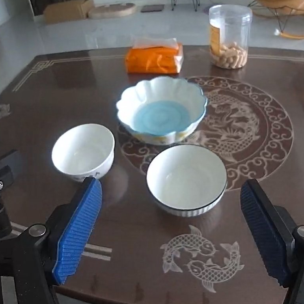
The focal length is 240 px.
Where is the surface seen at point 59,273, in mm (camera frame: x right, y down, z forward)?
(-33, 44, 74)

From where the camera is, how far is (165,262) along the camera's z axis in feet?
1.04

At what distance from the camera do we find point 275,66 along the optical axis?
0.59 meters

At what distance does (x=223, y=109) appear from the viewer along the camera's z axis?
501 millimetres

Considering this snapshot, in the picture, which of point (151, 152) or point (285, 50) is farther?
point (285, 50)

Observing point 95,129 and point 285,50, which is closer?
point 95,129

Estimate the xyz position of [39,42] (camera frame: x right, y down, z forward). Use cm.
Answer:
(-133.8, -122.2, 239.5)

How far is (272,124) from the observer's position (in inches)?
17.85

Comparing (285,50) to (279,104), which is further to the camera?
(285,50)

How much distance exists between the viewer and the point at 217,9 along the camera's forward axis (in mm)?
530

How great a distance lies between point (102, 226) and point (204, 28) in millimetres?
2092

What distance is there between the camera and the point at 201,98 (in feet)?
1.50

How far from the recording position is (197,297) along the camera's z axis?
0.909 ft

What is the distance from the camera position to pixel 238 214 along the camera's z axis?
0.35 metres

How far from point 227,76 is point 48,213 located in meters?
0.52

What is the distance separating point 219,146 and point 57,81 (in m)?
0.51

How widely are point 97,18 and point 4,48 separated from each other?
4.330 ft

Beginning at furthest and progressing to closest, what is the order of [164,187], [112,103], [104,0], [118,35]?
[104,0], [118,35], [112,103], [164,187]

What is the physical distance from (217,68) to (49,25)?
2.97 m

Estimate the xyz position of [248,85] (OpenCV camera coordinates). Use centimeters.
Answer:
(23.6, -15.8, 54.5)

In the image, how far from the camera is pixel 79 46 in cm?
207.3

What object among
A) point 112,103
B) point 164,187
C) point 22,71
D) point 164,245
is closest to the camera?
point 164,245

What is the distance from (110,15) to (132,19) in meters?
0.33
